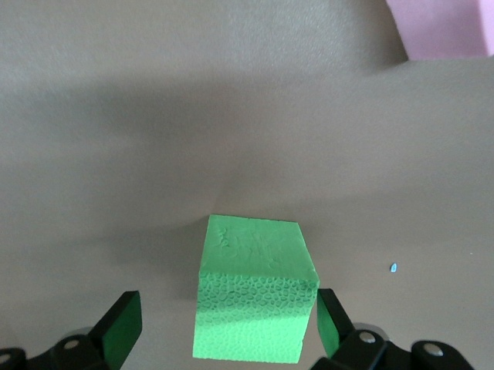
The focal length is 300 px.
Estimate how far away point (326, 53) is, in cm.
16.1
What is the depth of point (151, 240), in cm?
20.4
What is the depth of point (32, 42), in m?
0.157
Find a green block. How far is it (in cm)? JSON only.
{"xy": [259, 279], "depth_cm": 14.4}
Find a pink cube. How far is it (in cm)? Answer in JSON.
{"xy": [436, 28], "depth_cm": 13.1}
